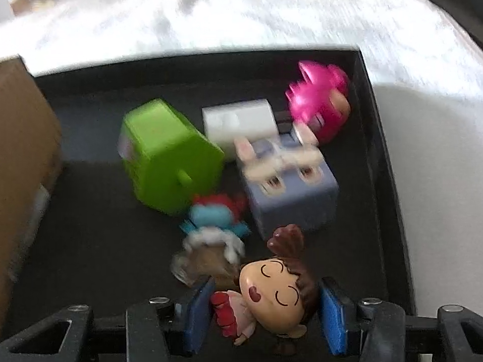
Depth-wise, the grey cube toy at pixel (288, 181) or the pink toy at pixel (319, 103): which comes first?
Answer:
the grey cube toy
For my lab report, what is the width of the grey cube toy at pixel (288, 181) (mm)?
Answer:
41 mm
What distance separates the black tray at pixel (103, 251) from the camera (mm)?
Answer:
195 mm
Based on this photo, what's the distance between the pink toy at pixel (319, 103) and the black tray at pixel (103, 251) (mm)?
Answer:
152 mm
